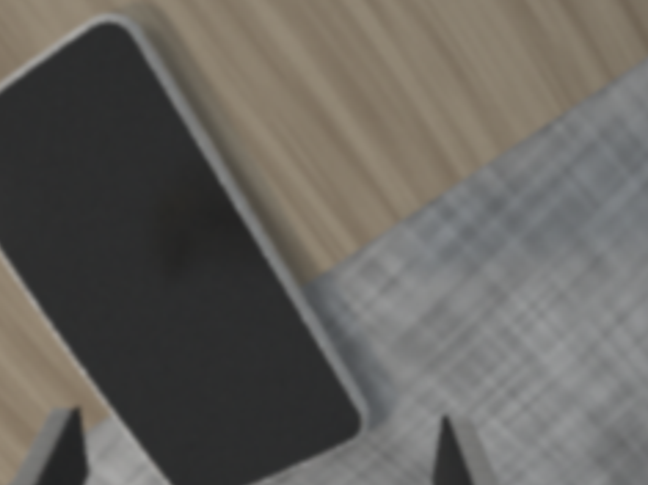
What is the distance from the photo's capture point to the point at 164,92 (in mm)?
179

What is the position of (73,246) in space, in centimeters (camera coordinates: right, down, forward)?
(-7.1, 0.0, 19.0)

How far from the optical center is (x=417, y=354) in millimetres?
214

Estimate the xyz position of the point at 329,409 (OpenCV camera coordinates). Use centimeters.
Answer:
(0.2, 5.0, 20.7)

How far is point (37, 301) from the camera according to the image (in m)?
0.19

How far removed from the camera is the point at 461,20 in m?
0.18

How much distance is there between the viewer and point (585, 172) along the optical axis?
19.9cm

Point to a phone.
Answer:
(153, 265)

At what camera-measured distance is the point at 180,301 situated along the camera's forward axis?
19.6 cm

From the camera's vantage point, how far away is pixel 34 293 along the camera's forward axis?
0.19m

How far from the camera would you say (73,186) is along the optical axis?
0.607 ft
